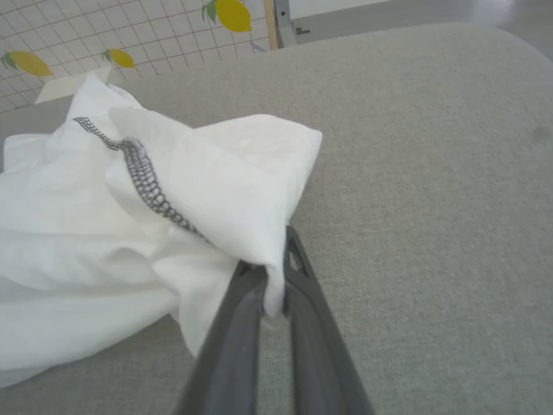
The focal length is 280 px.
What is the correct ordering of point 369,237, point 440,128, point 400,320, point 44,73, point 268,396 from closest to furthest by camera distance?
point 268,396 < point 400,320 < point 369,237 < point 440,128 < point 44,73

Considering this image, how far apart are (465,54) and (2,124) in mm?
533

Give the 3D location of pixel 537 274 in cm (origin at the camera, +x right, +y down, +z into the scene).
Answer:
(16.4, 4.2, 18.0)

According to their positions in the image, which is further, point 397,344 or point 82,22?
point 82,22

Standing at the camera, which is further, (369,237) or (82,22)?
(82,22)

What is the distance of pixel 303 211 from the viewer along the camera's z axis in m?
0.203

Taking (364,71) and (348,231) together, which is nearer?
(348,231)

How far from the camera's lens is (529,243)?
19.1 cm

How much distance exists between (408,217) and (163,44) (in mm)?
807

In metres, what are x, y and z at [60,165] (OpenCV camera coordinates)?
(-0.154, -0.030, 0.193)

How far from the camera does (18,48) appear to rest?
0.699m

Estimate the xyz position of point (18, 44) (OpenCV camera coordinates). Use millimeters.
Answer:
(-688, -435, 691)

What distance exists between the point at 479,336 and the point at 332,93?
22.1cm

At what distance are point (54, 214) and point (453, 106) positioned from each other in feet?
1.074

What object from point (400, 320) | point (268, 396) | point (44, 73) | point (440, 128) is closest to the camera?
point (268, 396)

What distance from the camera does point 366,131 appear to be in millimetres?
243

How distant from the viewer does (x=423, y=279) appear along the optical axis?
0.182 metres

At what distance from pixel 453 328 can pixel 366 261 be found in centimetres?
6.0

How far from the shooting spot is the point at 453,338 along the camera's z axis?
0.543 ft

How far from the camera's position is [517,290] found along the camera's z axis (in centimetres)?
17.6

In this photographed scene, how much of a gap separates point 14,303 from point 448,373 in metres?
0.255

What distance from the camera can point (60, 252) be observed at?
0.525 feet

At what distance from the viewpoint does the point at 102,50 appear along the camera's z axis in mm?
737
